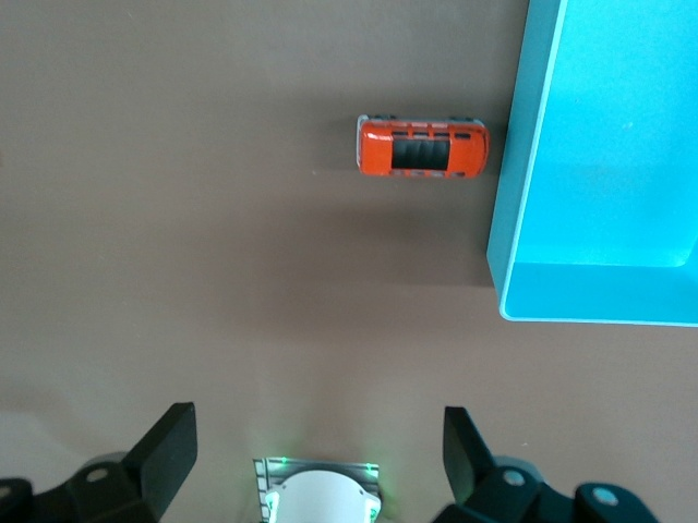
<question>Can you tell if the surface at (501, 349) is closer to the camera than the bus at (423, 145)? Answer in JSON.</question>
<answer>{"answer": false}</answer>
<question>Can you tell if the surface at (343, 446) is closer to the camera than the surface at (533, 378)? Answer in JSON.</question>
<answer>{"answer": false}</answer>
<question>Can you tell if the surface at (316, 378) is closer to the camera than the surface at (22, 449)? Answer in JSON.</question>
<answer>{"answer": true}</answer>
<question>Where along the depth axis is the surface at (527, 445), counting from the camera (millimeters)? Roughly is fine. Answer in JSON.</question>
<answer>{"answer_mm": 614}</answer>
